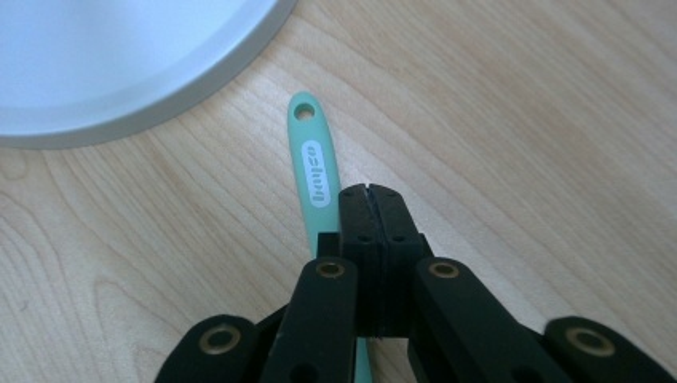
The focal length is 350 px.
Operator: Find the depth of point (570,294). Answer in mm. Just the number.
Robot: 114
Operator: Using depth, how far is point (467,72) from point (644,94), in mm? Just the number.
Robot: 66
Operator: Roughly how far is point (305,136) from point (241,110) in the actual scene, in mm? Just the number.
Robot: 30
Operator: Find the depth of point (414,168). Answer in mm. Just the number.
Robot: 127
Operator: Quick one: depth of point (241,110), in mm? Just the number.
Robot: 136
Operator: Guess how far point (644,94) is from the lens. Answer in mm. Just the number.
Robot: 130
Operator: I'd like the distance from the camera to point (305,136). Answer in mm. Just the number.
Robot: 127
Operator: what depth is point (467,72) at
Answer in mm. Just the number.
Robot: 135
